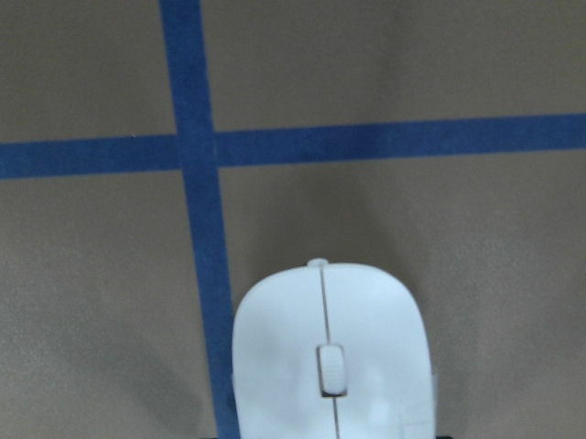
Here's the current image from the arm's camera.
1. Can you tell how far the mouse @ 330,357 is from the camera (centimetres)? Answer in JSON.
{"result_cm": 12.2}
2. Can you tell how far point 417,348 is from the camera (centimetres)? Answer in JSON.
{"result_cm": 12.3}
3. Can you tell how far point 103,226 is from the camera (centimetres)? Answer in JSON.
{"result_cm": 12.6}
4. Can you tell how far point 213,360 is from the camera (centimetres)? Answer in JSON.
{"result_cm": 14.4}
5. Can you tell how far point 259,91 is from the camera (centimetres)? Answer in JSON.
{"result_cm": 11.4}
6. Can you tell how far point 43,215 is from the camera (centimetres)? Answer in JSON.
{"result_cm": 12.5}
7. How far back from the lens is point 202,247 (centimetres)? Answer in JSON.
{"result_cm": 13.0}
